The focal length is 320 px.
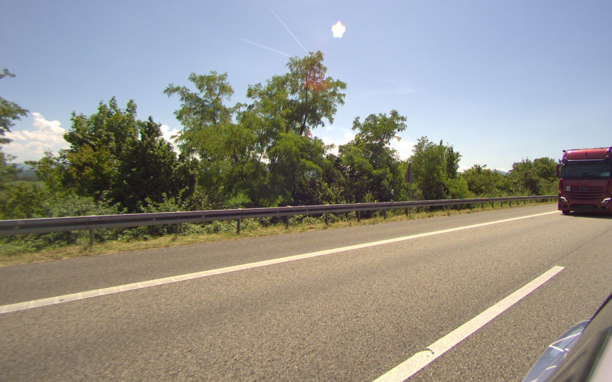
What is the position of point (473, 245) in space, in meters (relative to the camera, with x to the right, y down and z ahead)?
(4.29, 1.34, 8.24)

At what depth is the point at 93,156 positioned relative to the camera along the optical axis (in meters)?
11.3

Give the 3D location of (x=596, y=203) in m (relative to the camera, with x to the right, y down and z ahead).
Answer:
(16.51, 0.66, 18.39)

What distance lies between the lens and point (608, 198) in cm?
1784

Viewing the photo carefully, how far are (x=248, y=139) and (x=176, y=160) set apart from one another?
360 centimetres

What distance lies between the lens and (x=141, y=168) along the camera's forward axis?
11553 millimetres

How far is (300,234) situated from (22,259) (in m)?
6.57

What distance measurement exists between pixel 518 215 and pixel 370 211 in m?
7.66

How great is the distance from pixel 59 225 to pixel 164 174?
501cm

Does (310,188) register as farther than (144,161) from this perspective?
Yes

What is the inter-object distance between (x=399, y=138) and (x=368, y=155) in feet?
15.7

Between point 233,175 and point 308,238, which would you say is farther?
point 233,175

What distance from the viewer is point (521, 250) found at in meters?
7.69

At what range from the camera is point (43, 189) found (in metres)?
10.3

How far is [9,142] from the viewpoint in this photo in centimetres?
1162

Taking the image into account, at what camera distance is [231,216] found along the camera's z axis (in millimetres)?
9718

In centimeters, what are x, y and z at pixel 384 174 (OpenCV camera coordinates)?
(462, -95, 1894)

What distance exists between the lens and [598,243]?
28.6 feet

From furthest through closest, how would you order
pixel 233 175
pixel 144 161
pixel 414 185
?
1. pixel 414 185
2. pixel 233 175
3. pixel 144 161

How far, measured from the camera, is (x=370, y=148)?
20.0m

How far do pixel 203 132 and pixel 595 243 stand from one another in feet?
48.8

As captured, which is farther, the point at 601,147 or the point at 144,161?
the point at 601,147

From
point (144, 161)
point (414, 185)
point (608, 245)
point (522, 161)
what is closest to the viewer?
point (608, 245)
